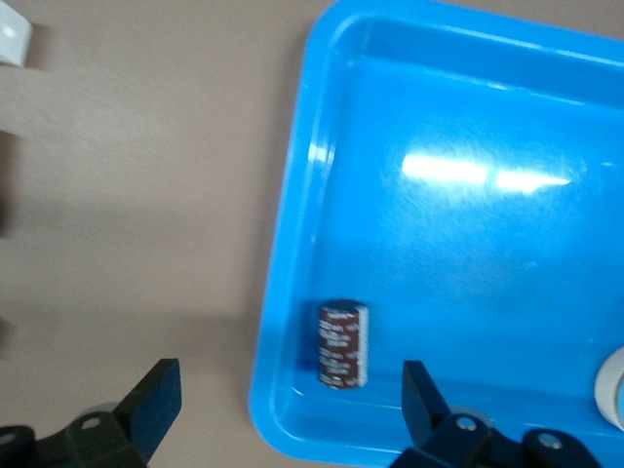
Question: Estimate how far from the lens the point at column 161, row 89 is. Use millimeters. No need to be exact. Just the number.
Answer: 220

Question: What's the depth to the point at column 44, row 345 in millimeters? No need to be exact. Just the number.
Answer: 232

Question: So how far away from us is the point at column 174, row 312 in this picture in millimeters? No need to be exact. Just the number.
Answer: 235

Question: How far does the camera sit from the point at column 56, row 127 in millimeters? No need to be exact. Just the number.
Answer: 219

